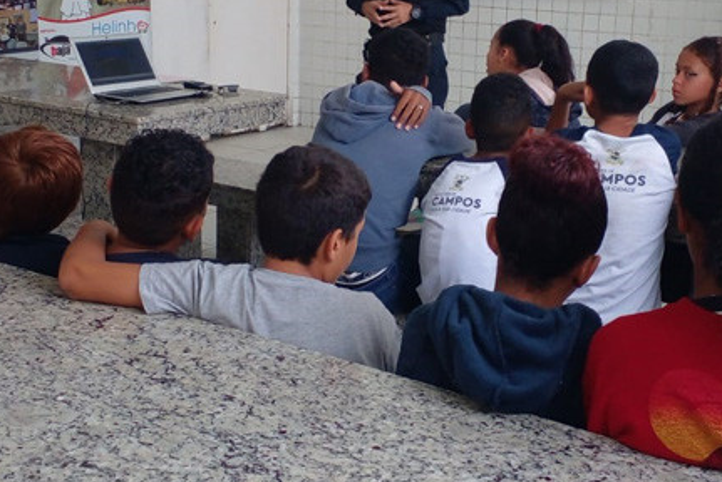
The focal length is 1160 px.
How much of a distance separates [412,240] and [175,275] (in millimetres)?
1554

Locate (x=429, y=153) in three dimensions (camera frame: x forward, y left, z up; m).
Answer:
(3.57, -0.21, 0.27)

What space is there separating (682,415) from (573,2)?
6.01 m

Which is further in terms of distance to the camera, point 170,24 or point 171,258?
point 170,24

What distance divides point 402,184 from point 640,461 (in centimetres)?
202

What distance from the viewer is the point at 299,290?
2.10m

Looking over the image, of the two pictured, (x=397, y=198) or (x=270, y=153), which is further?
(x=270, y=153)

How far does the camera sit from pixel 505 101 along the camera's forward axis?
3.14m

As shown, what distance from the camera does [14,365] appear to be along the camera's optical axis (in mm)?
1715

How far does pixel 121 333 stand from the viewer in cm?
188

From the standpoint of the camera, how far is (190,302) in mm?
2035

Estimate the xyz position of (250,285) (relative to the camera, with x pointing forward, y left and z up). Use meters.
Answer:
(2.08, 0.20, -0.08)

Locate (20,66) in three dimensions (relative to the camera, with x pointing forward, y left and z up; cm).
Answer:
(468, 141, 72)

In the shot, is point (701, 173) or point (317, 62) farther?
point (317, 62)

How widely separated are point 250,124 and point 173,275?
1.75 m

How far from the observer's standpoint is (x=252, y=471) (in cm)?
141

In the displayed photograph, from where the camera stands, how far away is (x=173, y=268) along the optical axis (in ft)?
6.74

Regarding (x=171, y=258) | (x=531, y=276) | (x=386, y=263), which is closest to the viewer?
(x=531, y=276)

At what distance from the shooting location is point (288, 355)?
1809mm

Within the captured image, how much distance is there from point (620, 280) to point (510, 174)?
102cm

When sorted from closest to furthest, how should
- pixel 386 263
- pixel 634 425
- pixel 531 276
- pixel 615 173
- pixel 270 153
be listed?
pixel 634 425, pixel 531 276, pixel 615 173, pixel 386 263, pixel 270 153

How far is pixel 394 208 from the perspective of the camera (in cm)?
345

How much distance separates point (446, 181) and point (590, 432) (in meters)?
1.56
